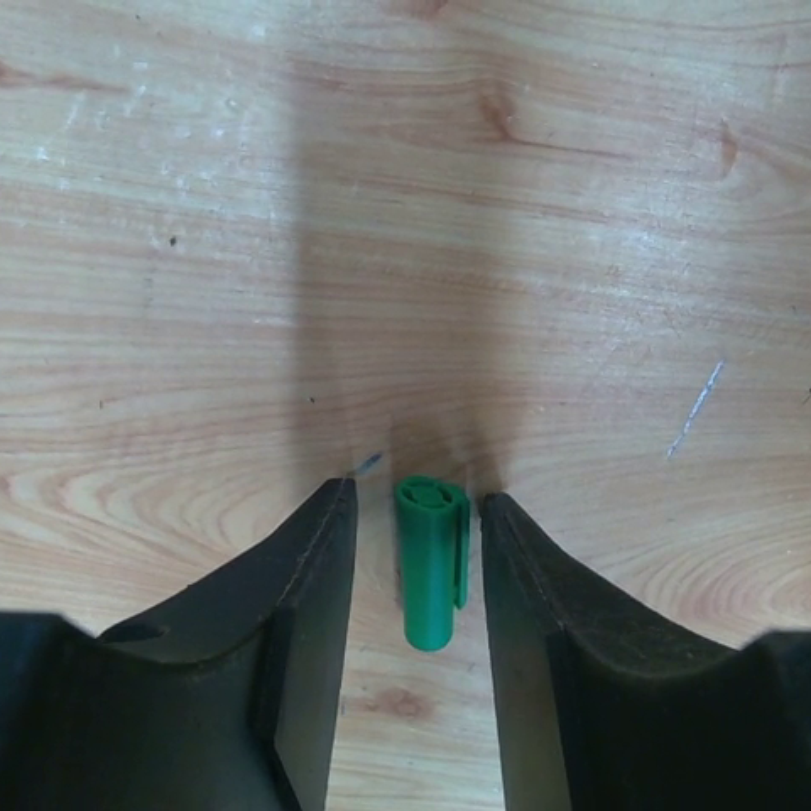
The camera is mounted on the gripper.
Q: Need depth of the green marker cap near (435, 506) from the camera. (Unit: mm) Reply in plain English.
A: From the viewpoint of this photo, the green marker cap near (435, 506) is 142 mm away.
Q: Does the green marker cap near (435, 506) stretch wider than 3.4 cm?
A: no
